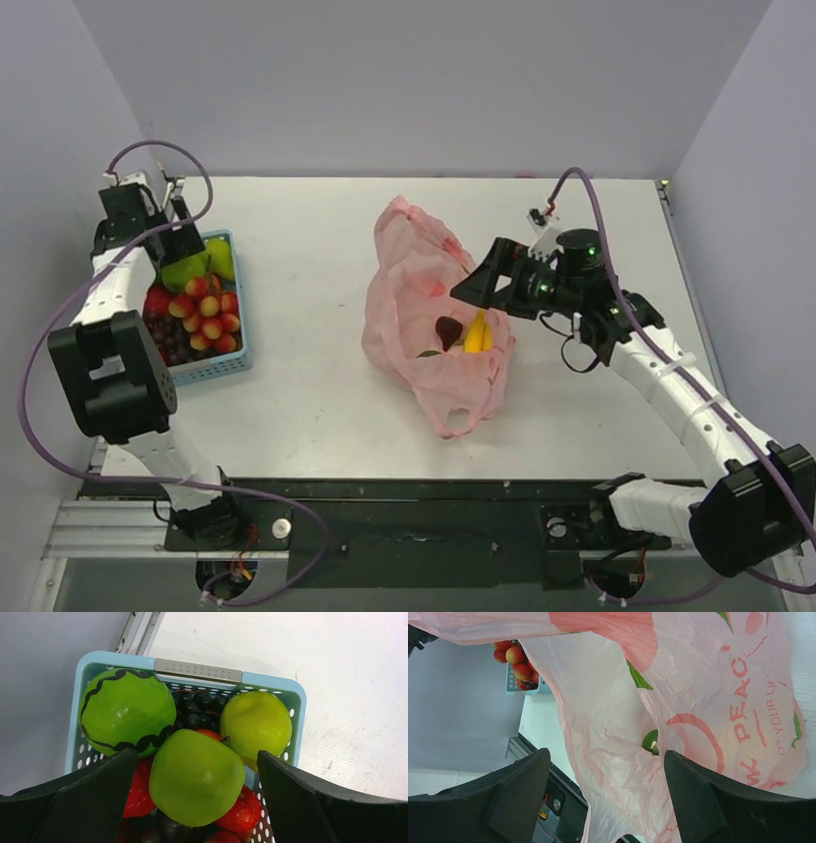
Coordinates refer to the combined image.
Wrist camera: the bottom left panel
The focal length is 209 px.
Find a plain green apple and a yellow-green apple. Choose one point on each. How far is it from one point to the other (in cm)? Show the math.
Plain green apple: pixel (197, 775), depth ≈ 14.4 cm
Yellow-green apple: pixel (255, 722), depth ≈ 18.1 cm
Gap in the image plane ≈ 6.3 cm
Depth gap = 18.1 − 14.4 = 3.7 cm
Distance = √(gap in the image plane² + depth gap²) = √(6.3² + 3.7²) = 7.3 cm
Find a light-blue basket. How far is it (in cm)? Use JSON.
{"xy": [197, 670], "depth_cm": 18.5}
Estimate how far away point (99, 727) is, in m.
0.154
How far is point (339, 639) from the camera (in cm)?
28.6
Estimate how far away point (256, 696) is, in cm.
19.4
